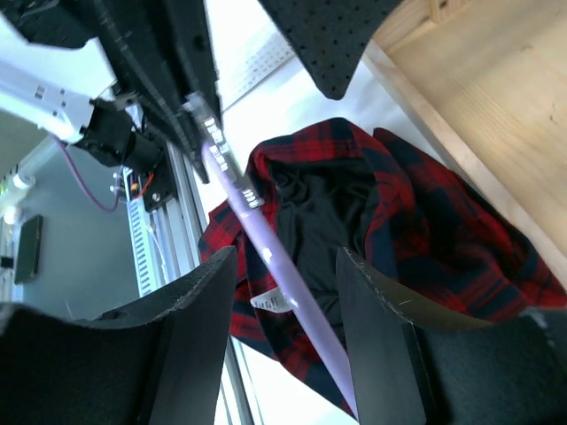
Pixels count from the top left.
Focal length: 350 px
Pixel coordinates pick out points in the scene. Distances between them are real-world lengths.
The distance separating point column 113, row 158 and point column 310, row 42 is roughly 38 cm.
Out of point column 21, row 173 and point column 425, row 31, the one further from the camera is point column 21, row 173.
Point column 368, row 17 appears at a camera distance of 34 cm.
The depth of point column 113, row 158 is 56 cm.
In this photo, of point column 27, row 161 and point column 310, row 42, the one closer to the camera is point column 310, row 42.
